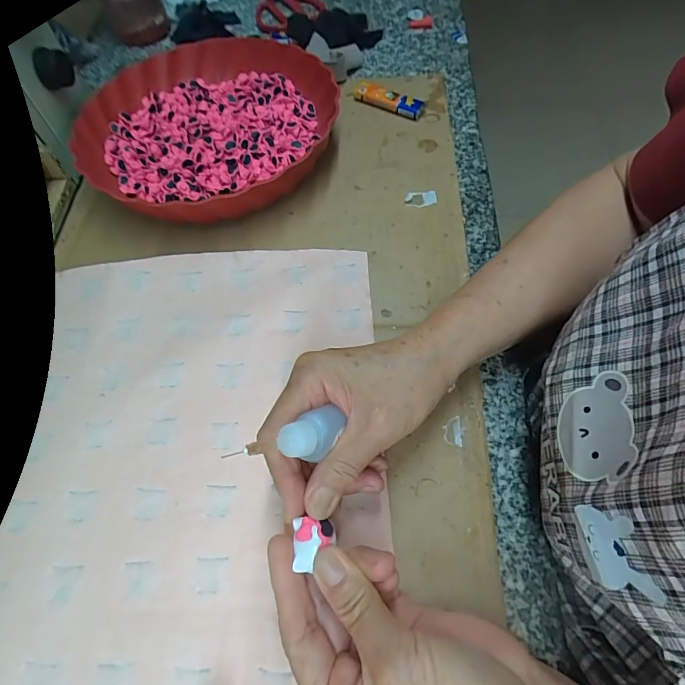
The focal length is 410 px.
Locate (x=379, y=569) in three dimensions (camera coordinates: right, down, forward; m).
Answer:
(0.017, 0.104, 0.189)

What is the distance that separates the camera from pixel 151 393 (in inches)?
11.80

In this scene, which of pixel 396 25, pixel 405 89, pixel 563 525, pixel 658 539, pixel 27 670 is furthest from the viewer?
pixel 396 25

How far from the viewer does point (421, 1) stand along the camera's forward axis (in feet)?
1.87

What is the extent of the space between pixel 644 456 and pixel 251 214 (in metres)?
0.33

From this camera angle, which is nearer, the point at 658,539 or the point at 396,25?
the point at 658,539

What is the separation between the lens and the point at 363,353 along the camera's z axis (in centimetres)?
22.6

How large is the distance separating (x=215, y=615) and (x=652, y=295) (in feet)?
0.91

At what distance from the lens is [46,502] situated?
0.881ft

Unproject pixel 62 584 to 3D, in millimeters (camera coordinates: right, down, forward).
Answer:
(-166, 143, 245)

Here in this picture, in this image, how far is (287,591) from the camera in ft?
0.64

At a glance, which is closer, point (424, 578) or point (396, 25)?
point (424, 578)

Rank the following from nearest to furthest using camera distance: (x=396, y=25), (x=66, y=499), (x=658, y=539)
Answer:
(x=658, y=539) → (x=66, y=499) → (x=396, y=25)

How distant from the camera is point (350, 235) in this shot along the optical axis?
0.36 m

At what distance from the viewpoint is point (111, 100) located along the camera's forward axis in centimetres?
41.7

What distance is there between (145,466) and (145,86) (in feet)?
1.30

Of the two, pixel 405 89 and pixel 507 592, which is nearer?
pixel 507 592

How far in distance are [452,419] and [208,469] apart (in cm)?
16.6

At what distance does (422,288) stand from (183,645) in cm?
28.0

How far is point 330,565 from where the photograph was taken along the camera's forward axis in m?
0.19

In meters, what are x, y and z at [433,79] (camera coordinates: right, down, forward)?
(0.102, -0.296, 0.465)

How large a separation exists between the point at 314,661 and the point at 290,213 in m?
0.33

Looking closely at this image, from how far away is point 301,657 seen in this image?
183mm
